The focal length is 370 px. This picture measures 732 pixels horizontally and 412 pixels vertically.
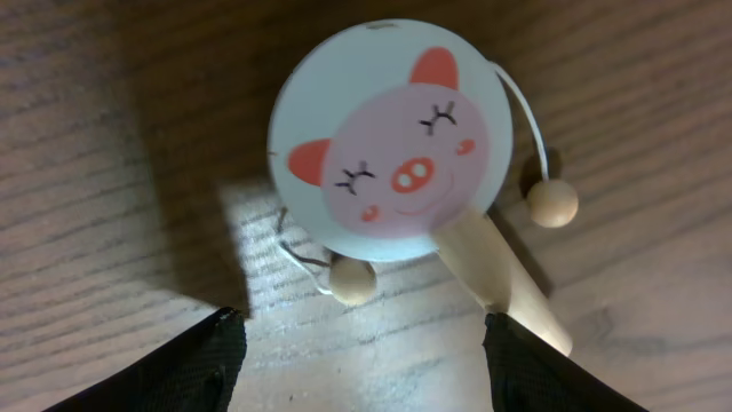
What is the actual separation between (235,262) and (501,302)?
0.071 metres

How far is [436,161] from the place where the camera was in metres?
0.079

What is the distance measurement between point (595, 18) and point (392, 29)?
0.152ft

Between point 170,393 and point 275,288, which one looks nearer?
point 170,393

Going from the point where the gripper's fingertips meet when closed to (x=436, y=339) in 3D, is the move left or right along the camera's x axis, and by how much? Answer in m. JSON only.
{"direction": "right", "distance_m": 0.023}

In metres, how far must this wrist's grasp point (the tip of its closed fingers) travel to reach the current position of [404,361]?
0.032

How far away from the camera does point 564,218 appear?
0.094 meters

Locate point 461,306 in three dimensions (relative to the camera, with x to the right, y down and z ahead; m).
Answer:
(0.030, 0.031, 0.112)

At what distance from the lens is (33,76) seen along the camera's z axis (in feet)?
0.229

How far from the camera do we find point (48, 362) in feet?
0.329

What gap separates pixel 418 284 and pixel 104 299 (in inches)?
3.25

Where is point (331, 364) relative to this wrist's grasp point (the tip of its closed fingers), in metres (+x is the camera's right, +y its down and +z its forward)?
(-0.010, 0.015, 0.021)

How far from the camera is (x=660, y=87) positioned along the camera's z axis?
0.088 metres

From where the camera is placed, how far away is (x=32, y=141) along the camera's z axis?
75 mm

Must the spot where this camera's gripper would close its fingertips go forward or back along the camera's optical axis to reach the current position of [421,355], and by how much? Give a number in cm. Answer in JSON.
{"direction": "forward", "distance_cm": 2.5}

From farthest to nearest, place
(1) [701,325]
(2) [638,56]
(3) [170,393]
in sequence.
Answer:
(1) [701,325], (2) [638,56], (3) [170,393]

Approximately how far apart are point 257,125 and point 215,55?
0.016 metres

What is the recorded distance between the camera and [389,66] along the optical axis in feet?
0.228

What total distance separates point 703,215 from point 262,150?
127 millimetres

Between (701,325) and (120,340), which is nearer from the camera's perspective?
(120,340)

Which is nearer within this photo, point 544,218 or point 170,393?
point 170,393

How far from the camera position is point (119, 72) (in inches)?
2.81

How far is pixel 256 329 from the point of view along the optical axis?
10.5 centimetres

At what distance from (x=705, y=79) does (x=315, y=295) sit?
0.366ft

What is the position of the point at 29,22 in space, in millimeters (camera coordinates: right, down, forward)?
(-60, -33, 66)

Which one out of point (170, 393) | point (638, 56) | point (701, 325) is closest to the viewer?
point (170, 393)

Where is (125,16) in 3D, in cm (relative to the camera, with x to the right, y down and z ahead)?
(-4.4, -3.4, 6.7)
